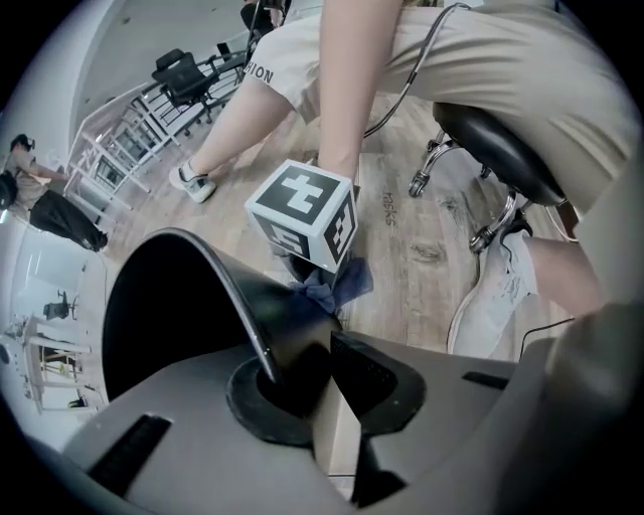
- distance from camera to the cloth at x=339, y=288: 27.3 cm
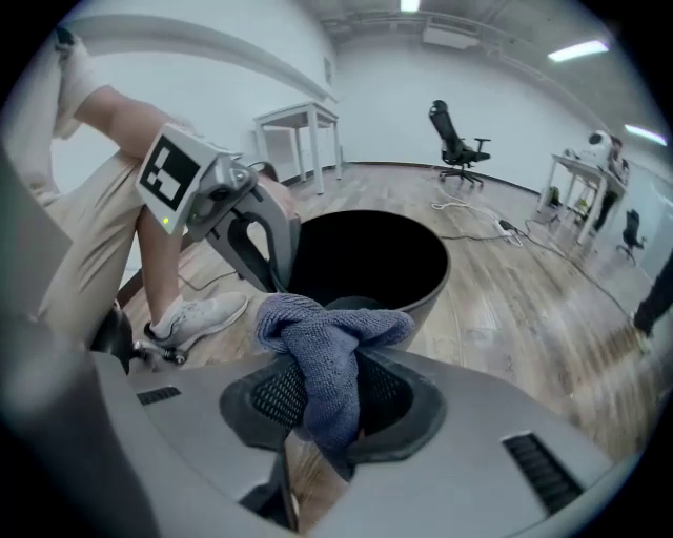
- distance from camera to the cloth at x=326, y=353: 7.6 cm
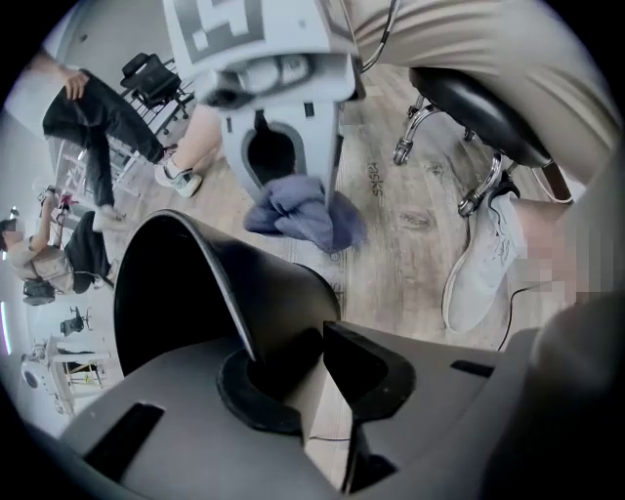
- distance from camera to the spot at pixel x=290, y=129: 8.2 cm
